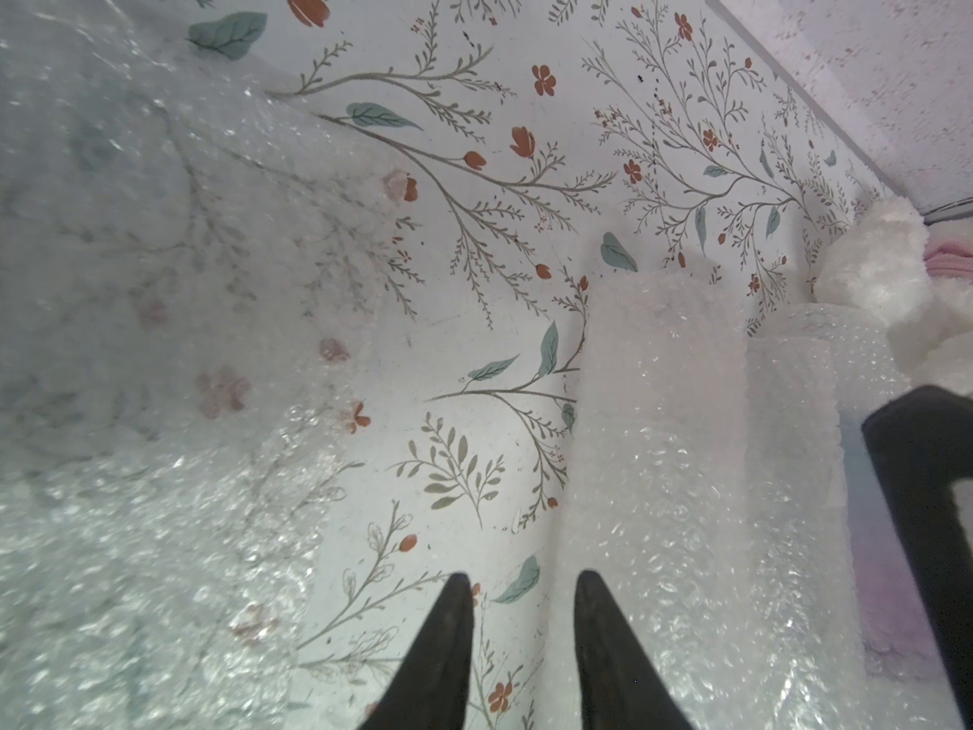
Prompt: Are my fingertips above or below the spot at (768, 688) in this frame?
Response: In the frame, the fingertips are above the spot at (768, 688).

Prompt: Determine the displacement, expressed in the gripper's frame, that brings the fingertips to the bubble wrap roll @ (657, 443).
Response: It's 57 millimeters right, 25 millimeters down and 85 millimeters forward in the gripper's frame.

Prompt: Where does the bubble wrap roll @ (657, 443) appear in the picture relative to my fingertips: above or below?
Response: In the picture, the bubble wrap roll @ (657, 443) is above the fingertips.

